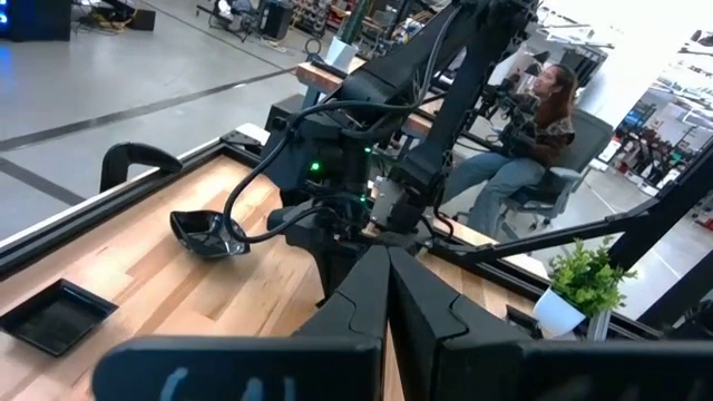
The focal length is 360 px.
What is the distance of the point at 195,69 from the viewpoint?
3499 mm

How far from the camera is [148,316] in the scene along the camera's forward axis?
358mm

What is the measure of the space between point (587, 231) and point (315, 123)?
514 millimetres

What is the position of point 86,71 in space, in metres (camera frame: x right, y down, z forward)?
(-1.985, -0.959, 2.602)

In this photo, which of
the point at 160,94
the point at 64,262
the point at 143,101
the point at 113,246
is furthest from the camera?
the point at 160,94

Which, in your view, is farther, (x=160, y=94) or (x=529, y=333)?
(x=160, y=94)

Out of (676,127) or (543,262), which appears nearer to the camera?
(543,262)

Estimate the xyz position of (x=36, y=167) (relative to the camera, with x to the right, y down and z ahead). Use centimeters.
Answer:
(-148.3, -16.5, 164.3)

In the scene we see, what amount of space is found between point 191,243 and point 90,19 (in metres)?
4.074

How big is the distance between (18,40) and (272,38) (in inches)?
135.06

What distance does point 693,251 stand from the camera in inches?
168.61

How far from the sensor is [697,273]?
1912mm

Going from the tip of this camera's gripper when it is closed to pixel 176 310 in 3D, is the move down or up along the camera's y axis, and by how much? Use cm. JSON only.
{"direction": "down", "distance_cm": 9.3}

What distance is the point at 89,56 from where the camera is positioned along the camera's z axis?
111.40 inches

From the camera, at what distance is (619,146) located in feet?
14.912

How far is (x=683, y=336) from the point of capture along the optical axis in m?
0.668

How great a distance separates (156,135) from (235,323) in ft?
7.470

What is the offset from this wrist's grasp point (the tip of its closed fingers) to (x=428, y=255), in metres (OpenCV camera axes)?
(0.119, 0.078, 0.560)

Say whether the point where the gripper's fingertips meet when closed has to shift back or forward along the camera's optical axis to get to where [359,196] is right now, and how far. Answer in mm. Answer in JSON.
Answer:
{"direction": "forward", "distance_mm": 297}

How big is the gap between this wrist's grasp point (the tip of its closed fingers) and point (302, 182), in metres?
0.259

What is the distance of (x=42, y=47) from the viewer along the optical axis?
8.662 ft

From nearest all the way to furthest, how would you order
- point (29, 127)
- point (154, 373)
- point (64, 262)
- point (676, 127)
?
point (154, 373) → point (64, 262) → point (29, 127) → point (676, 127)

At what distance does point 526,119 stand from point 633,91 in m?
3.572

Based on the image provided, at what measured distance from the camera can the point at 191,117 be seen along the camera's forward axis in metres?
2.670

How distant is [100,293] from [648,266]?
165.96 inches

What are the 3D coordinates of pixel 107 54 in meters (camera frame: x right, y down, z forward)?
(-2.110, -1.256, 3.000)

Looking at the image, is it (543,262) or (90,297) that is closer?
(90,297)
